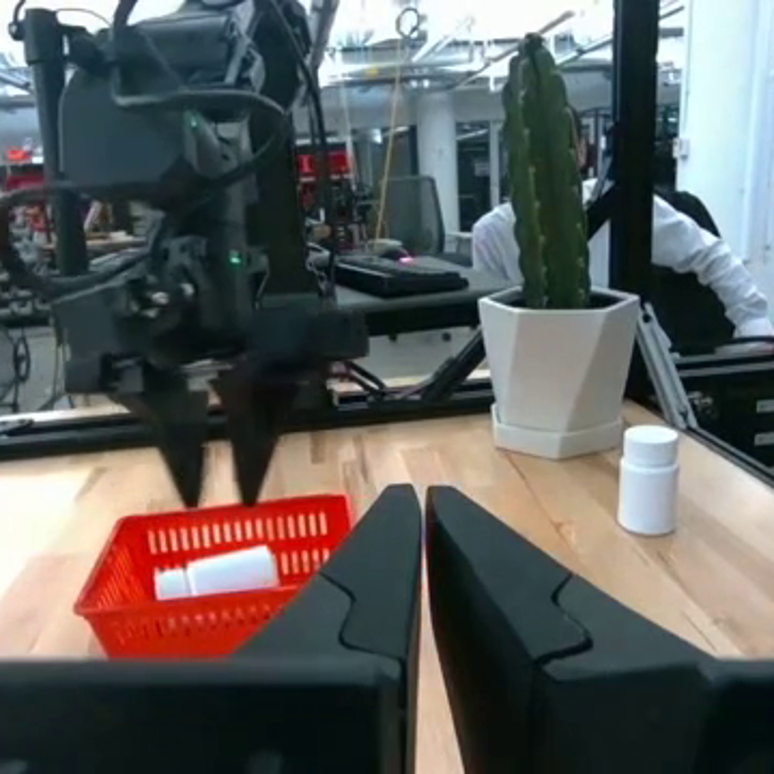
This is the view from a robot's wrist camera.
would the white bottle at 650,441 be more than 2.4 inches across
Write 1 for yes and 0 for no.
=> 0
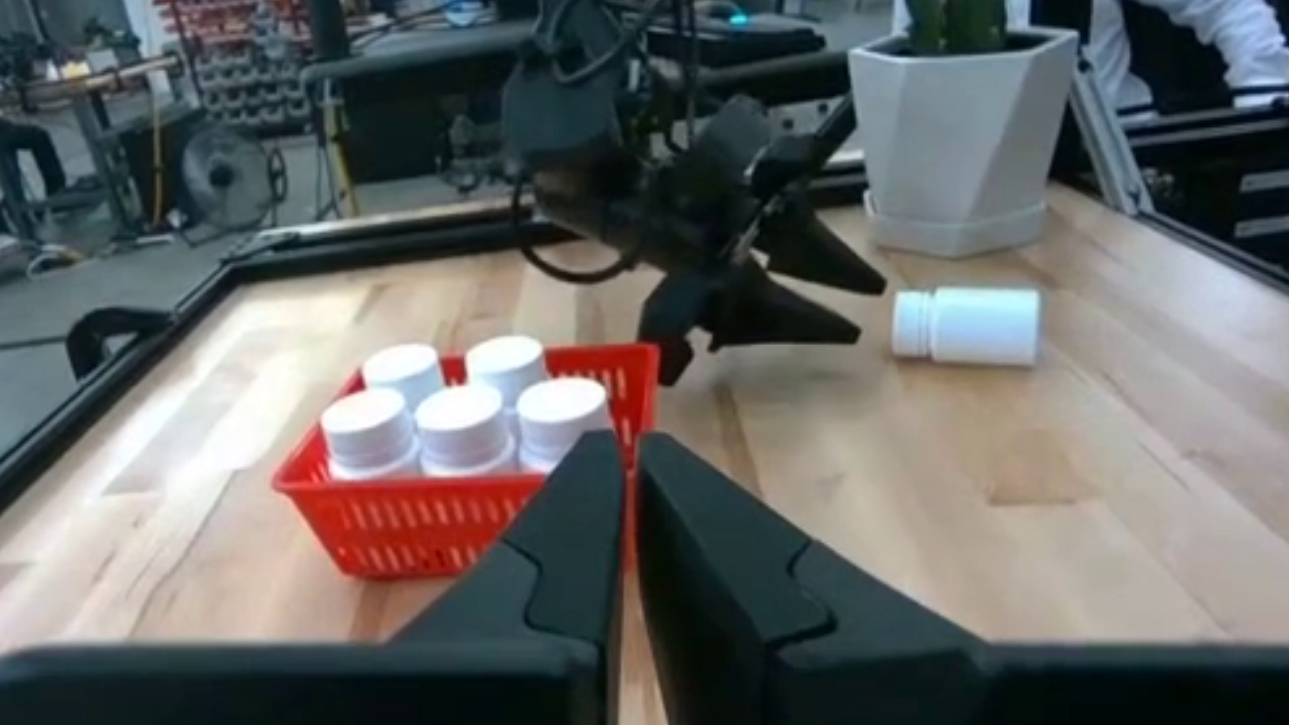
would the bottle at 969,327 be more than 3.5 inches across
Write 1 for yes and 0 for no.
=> 0
